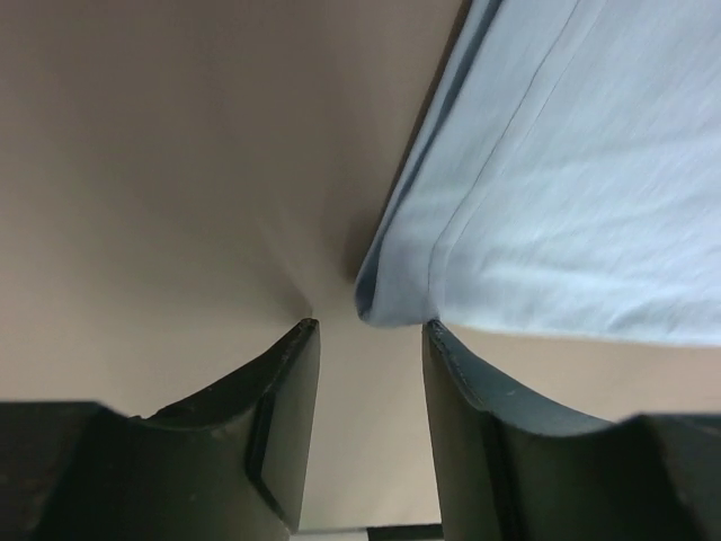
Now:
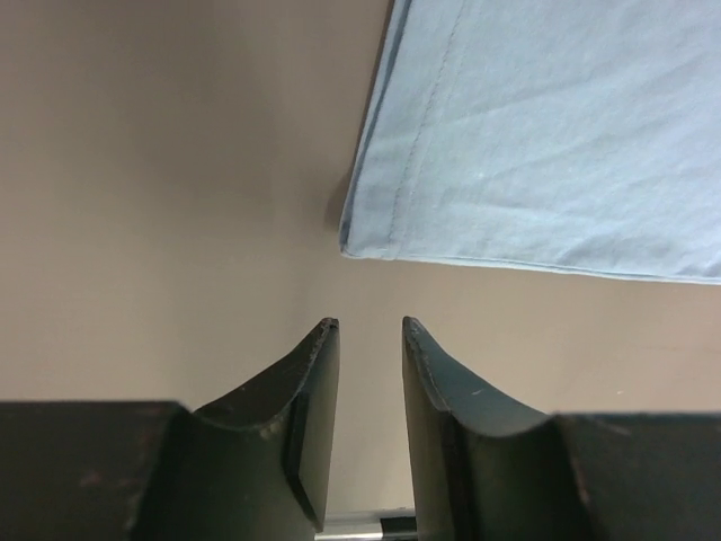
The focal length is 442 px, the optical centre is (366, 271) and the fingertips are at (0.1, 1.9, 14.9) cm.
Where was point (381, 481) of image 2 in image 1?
[374, 501]
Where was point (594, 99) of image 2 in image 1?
[696, 156]
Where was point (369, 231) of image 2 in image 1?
[397, 294]
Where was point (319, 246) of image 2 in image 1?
[330, 300]
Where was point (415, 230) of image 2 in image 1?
[449, 293]
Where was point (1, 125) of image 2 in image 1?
out of view
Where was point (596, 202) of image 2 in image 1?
[665, 265]
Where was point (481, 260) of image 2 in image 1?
[522, 326]
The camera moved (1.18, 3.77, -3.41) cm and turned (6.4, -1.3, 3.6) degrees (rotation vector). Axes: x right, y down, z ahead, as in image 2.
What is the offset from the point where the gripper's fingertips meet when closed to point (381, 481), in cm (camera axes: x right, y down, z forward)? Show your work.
Match in image 1: (374, 501)
Lens distortion: small
Corrected for the turn = (374, 501) rotated by (-6.4, 1.3, -3.6) degrees = (402, 567)
Disparity in y = 567 - 481 = 86 px
Pixels from centre = 567 - 271 = 296 px
Depth = (focal length × move down - pixels from centre × move ahead) / disparity = (442 × 3.77 - 296 × (-3.41)) / 86 = (1666.34 - (-1009.36)) / 86 = 2675.7 / 86 = 31.1 cm
Right of the camera ≈ 1.1 cm
Down from the camera ≈ 15.0 cm
From the fingertips = (right, down, depth) - fingertips = (1.1, 15.0, 31.1) - (0.1, 1.9, 14.9) = (1.0, 13.1, 16.2) cm
Between the fingers? no
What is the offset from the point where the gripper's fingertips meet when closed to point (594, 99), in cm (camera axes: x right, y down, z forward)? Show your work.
Match in image 1: (696, 156)
Lens distortion: small
Corrected for the turn = (696, 156) rotated by (-6.4, 1.3, -3.6) degrees = (697, 185)
Disparity in x = 697 - 594 = 103 px
Pixels from centre = 697 - 366 = 331 px
Depth = (focal length × move right - pixels from centre × move ahead) / disparity = (442 × 1.18 - 331 × (-3.41)) / 103 = (521.56 - (-1128.71)) / 103 = 1650.27 / 103 = 16.0 cm
Right of the camera ≈ 8.4 cm
Down from the camera ≈ -6.3 cm
From the fingertips = (right, down, depth) - fingertips = (8.4, -6.3, 16.0) - (0.1, 1.9, 14.9) = (8.3, -8.2, 1.1) cm
Between the fingers? no
